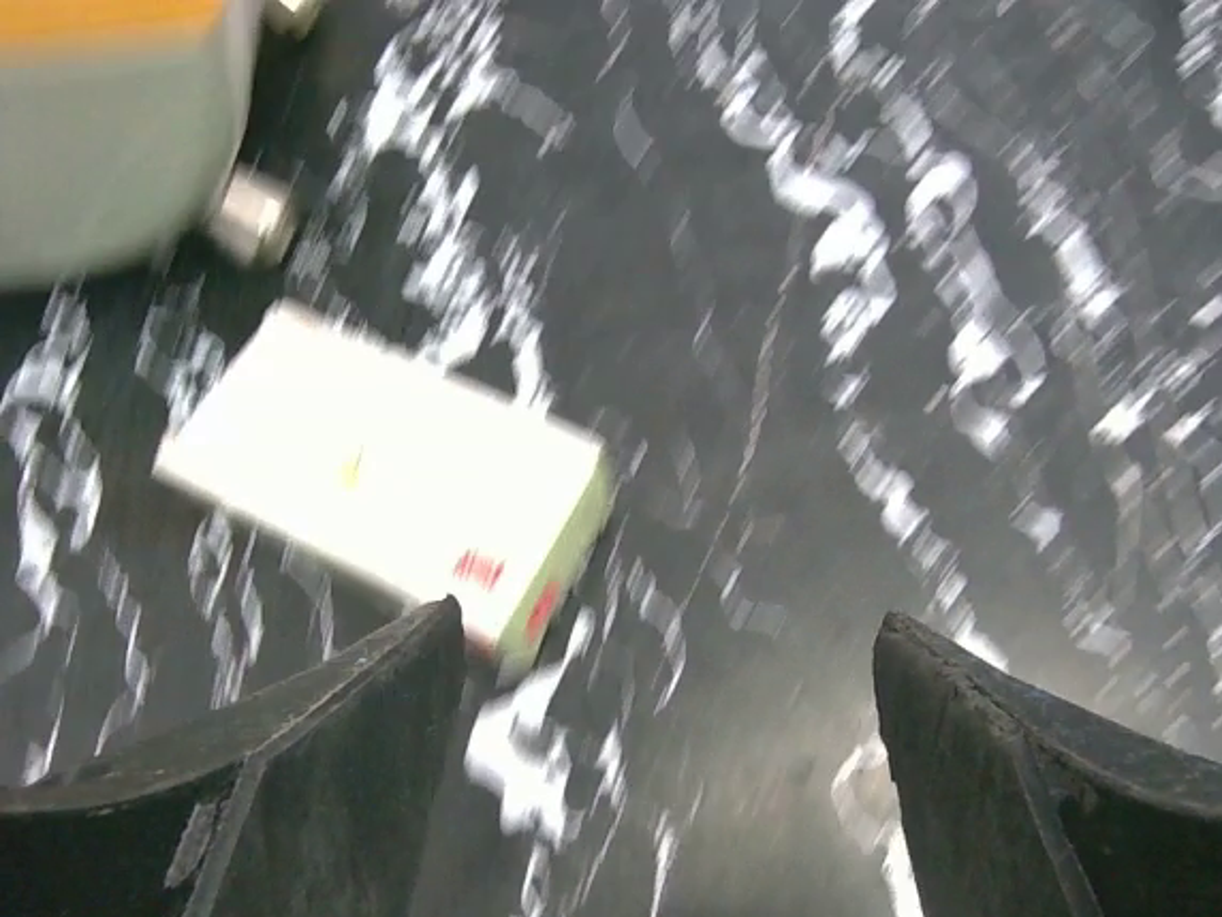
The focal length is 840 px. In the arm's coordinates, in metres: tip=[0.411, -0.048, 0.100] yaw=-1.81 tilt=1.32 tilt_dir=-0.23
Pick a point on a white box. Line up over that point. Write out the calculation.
White box: pixel (374, 482)
Going straight down, the gripper lands at: (672, 728)
Gap right in the picture ≈ -0.078 m
Gap up in the picture ≈ 0.058 m
Picture right, in the arm's axes = (cos(yaw), sin(yaw)) = (cos(-1.81), sin(-1.81)) = (-0.237, -0.972)
Picture up, in the arm's axes = (-sin(yaw), cos(yaw)) = (0.972, -0.237)
Move = gap right × picture right + gap up × picture up = -0.078 × (-0.237, -0.972) + 0.058 × (0.972, -0.237) = (0.075, 0.062) m
Target = tip + move = (0.411, -0.048) + (0.075, 0.062) = (0.486, 0.014) m
Distance to move = √(0.075² + 0.062²) = 0.097 m
Already lined up (within 0.02 m)? 0.097 ≥ 0.02, so no
